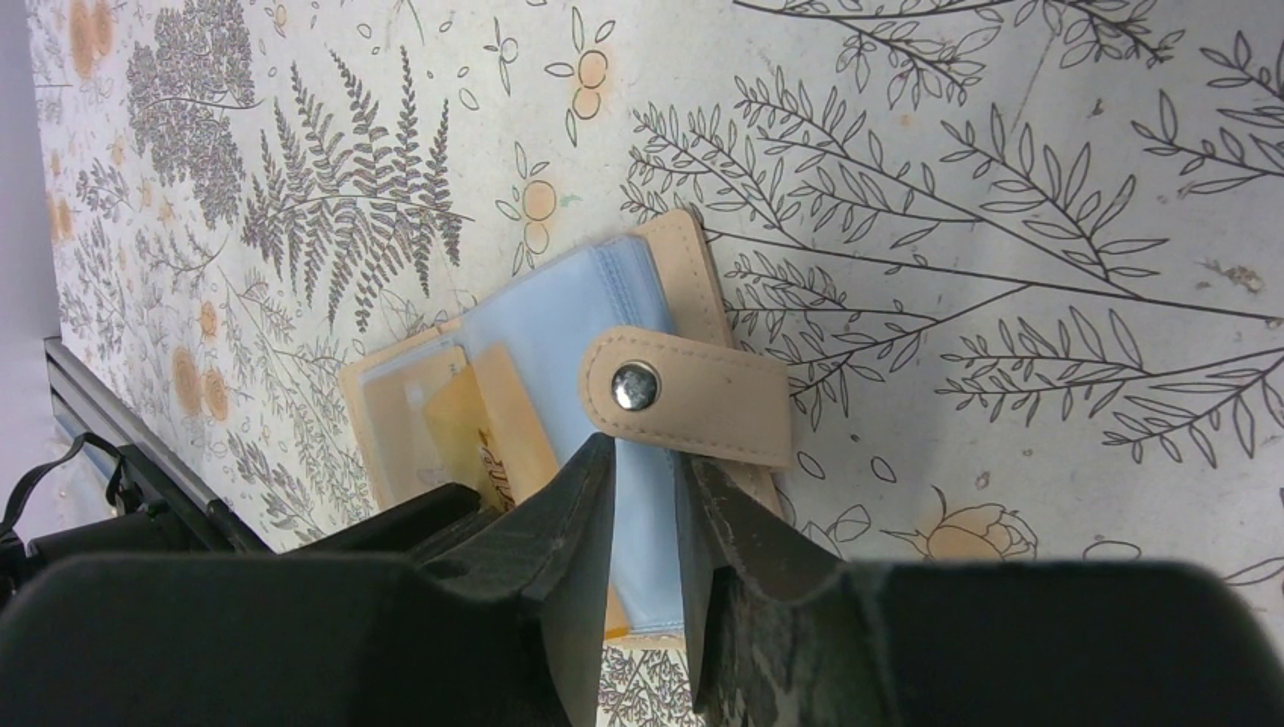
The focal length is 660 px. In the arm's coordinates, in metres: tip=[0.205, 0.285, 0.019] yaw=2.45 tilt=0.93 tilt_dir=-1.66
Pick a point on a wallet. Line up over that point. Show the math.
Wallet: at (612, 309)
Going straight down, the gripper lands at: (664, 444)
Error right in the image ≈ -0.013 m
Error up in the image ≈ 0.031 m
Image right, in the arm's axes = (cos(yaw), sin(yaw)) = (cos(2.45), sin(2.45)) = (-0.770, 0.638)
Image up, in the arm's axes = (-sin(yaw), cos(yaw)) = (-0.638, -0.770)
Move = error right × image right + error up × image up = -0.013 × (-0.770, 0.638) + 0.031 × (-0.638, -0.770) = (-0.010, -0.032) m
Goal = tip + move = (0.205, 0.285) + (-0.010, -0.032) = (0.195, 0.253) m
Length of the move = √((-0.010)² + (-0.032)²) = 0.034 m
Lined up before the move (within 0.02 m)? 0.034 ≥ 0.02, so no
